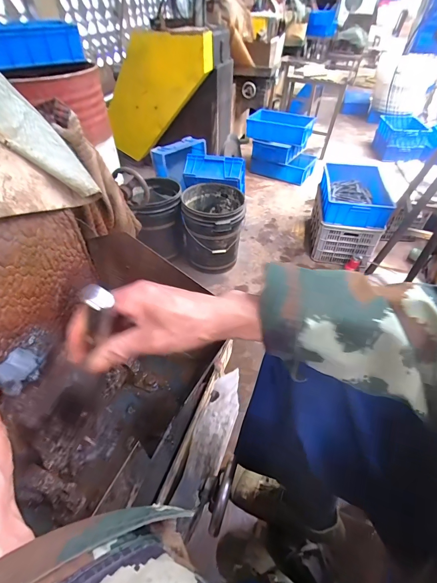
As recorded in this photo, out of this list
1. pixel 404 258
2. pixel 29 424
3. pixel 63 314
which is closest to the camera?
pixel 29 424

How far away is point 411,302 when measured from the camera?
27.6 cm

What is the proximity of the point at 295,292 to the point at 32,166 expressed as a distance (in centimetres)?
42.3

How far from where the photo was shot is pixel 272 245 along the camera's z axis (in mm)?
2155

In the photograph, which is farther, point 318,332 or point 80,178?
point 80,178

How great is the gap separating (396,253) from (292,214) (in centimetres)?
84.0

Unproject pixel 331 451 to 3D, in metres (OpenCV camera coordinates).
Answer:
(0.125, 0.178, 0.334)

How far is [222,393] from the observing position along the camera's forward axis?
54.6 cm

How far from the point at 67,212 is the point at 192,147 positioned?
191.7 centimetres

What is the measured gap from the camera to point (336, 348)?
0.914 ft

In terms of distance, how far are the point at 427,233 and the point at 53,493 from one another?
1975 mm

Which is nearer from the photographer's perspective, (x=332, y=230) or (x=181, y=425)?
(x=181, y=425)

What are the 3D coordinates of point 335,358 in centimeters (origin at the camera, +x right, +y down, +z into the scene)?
(11.0, 6.3, 28.3)

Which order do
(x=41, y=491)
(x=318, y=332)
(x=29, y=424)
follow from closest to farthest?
(x=318, y=332), (x=29, y=424), (x=41, y=491)

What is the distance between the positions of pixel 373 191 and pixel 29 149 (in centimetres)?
212.7

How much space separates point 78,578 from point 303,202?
282.4cm

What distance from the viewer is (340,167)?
6.600 ft

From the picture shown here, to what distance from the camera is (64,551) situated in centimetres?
16.6

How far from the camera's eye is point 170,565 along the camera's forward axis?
7.25 inches

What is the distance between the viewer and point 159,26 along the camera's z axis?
6.897 feet

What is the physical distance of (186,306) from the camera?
0.274m

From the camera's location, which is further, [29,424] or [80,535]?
[29,424]

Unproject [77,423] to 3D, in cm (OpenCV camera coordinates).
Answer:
(-20.3, 19.0, 43.4)
